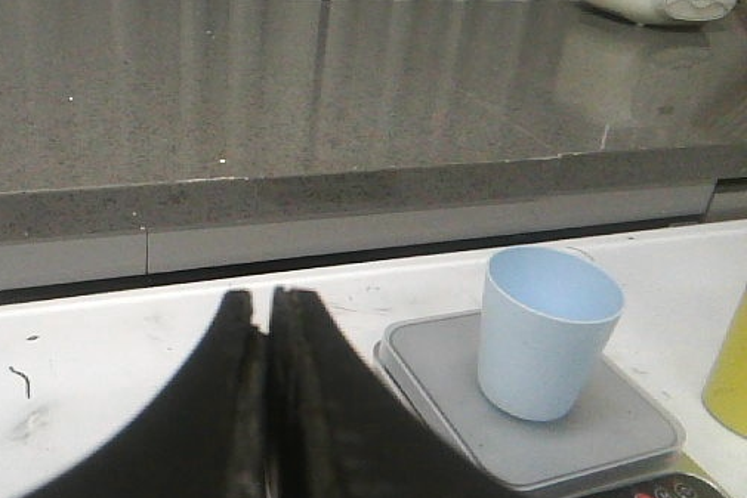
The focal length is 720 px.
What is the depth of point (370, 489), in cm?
6.6
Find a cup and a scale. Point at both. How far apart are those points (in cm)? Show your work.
Cup: at (525, 353), depth ≈ 40.4 cm
Scale: at (607, 467), depth ≈ 40.5 cm
Gap in the image plane ≈ 7.7 cm
Depth gap = 40.5 - 40.4 = 0.1 cm
Straight-line distance = √(gap in the image plane² + depth gap²) = √(7.7² + 0.1²) = 7.7 cm
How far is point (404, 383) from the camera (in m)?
0.468
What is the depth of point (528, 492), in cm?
39.0
